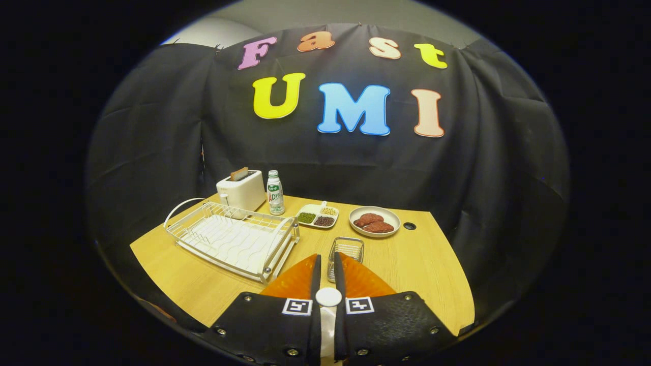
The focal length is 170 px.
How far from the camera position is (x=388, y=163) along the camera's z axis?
0.78 meters

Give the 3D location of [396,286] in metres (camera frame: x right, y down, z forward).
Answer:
(0.162, 0.272, 0.316)

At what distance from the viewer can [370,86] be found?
2.142ft

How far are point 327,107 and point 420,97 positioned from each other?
0.49 m

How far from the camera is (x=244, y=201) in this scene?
56.8cm

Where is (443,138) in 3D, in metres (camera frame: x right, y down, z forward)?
(0.583, -0.305, 0.673)

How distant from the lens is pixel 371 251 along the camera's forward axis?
0.47 m

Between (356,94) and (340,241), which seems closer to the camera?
(340,241)

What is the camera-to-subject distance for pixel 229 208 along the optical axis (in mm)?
530

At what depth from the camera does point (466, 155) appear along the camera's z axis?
0.64m

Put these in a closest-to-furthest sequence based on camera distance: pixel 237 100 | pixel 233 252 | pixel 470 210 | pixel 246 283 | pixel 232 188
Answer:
pixel 246 283
pixel 233 252
pixel 232 188
pixel 470 210
pixel 237 100

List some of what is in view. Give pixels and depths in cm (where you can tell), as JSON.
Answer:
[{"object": "bottle", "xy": [275, 192], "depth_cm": 60.8}, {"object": "orange plate", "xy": [297, 280], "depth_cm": 9.4}, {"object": "wooden table", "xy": [422, 264], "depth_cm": 38.5}, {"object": "divided dish", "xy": [318, 216], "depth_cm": 64.6}, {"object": "white spoon", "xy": [328, 305], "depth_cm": 6.8}, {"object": "wire basket", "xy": [347, 249]}]

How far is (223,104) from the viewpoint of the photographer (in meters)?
0.75

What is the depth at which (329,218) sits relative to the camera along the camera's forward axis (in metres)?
0.64

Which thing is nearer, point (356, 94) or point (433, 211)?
point (356, 94)

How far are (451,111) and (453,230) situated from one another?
78.0 centimetres

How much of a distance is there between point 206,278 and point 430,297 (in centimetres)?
56.2

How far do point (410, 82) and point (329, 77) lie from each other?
42.0 centimetres
